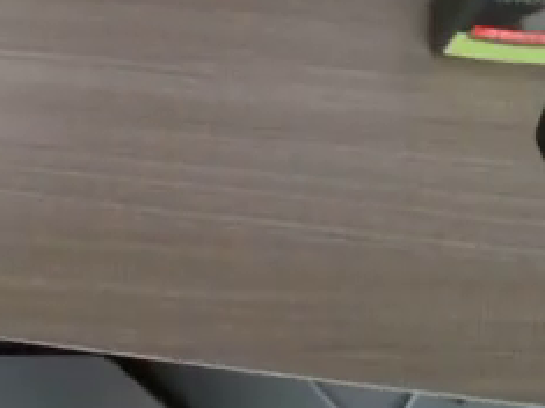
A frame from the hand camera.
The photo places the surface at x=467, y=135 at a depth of 34.7 cm.
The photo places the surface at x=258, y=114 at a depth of 34.7 cm.
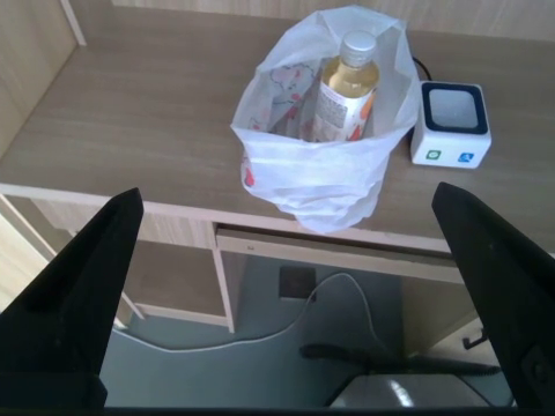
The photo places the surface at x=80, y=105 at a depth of 61.0 cm.
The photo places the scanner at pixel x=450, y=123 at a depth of 55.1 cm.
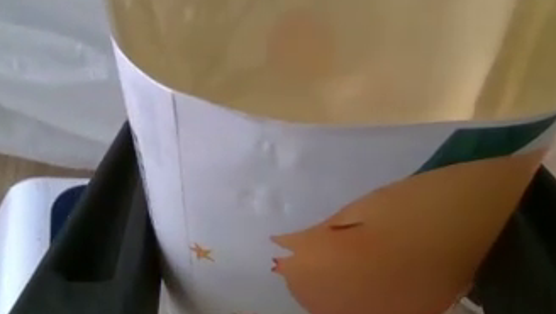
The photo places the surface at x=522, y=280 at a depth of 8.5 cm.
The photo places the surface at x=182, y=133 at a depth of 6.9 cm.
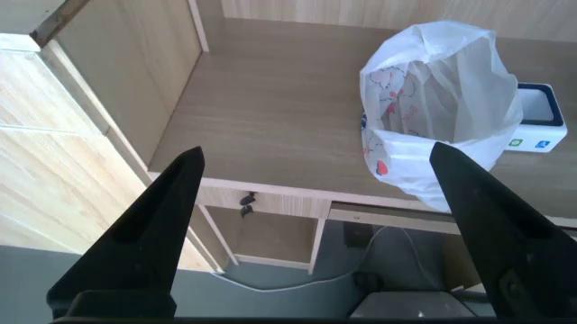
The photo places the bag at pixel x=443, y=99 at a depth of 58.2 cm.
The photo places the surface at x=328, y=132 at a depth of 55.5 cm.
